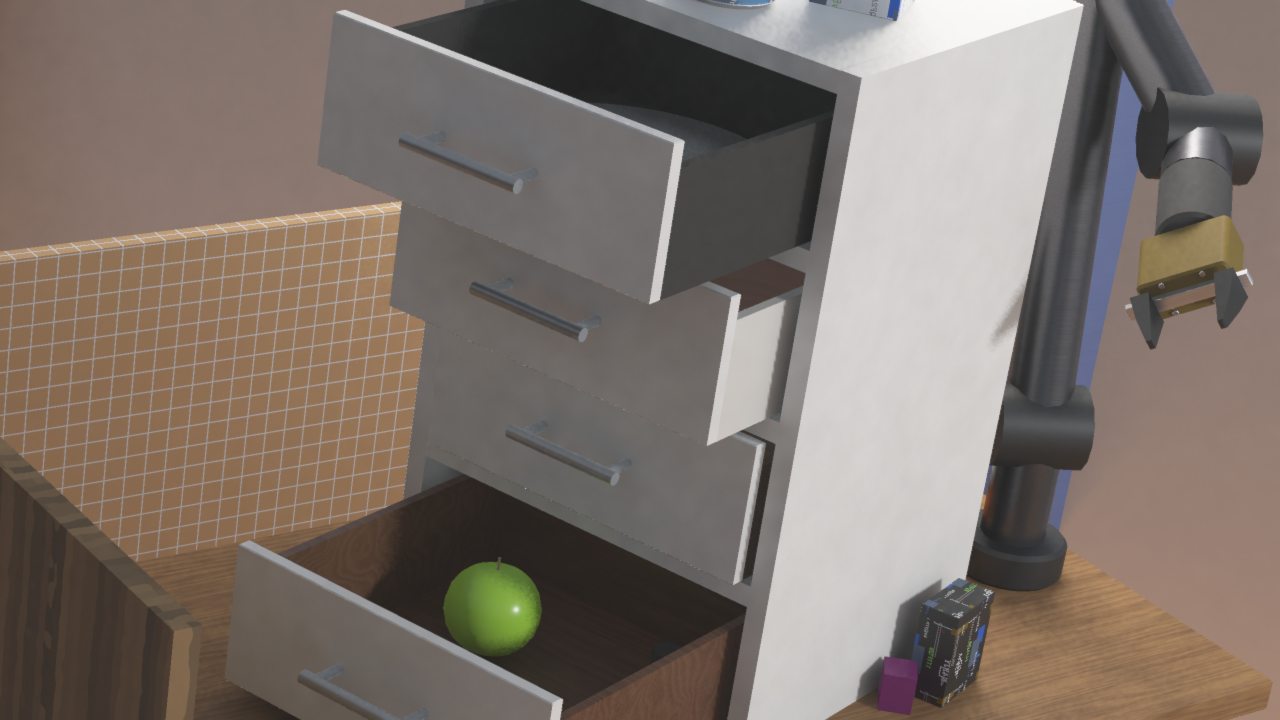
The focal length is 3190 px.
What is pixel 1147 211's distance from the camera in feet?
20.229

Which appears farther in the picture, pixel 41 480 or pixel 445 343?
pixel 445 343

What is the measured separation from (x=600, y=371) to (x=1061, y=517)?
252.8 cm

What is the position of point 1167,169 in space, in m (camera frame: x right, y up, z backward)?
(0.430, 0.155, -2.600)

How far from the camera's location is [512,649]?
251.1 centimetres

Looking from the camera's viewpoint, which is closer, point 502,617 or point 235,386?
point 502,617

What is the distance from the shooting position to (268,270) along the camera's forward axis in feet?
9.702

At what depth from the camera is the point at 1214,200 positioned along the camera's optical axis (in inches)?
100.46

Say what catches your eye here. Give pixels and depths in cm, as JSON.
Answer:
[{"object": "box", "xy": [951, 640], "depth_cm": 257.5}]

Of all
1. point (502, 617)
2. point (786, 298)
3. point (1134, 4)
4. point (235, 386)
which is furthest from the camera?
point (235, 386)

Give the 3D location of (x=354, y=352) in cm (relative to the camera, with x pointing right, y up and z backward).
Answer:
(-27.4, 0.7, -305.9)

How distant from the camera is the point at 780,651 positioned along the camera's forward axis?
2447 millimetres

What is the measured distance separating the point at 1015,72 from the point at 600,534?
479 mm

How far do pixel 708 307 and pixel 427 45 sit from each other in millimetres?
271

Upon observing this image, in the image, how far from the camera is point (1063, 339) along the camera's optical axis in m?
2.752

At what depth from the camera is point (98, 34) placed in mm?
6242

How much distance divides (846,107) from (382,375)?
0.951 meters

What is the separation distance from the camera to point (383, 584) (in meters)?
2.557
